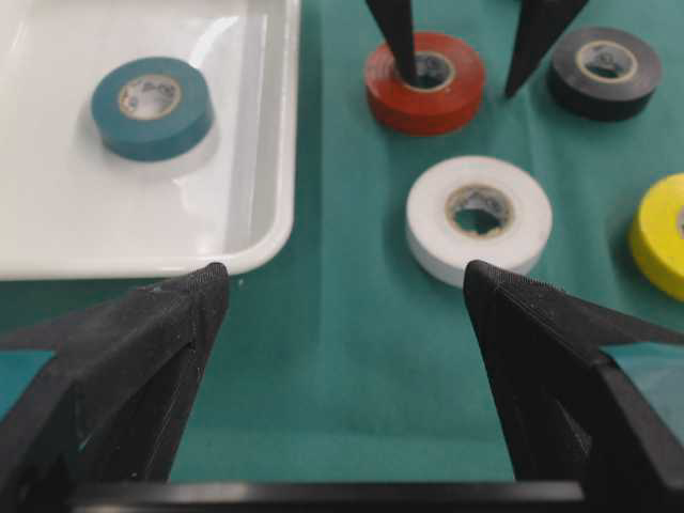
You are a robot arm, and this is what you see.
> Identify whichever of pixel <246, 82> and pixel <560, 425> lies farther from the camera.
pixel <246, 82>
> Pixel <405, 254> is how far from pixel <560, 425>, in m? Digits only.
0.244
> What distance is there between pixel <377, 153> and pixel <104, 92>, in m? Digits only.
0.170
> Give me the range from the camera to pixel <154, 210>. (Unit: m) Digits only.
0.389
> In this image, which is closer: pixel <323, 389> or pixel <104, 92>?
pixel <323, 389>
> Pixel <405, 254> — depth, in m? Digits only.
0.370
> what depth is pixel <377, 153> at
(Unit: m) Digits only.
0.408
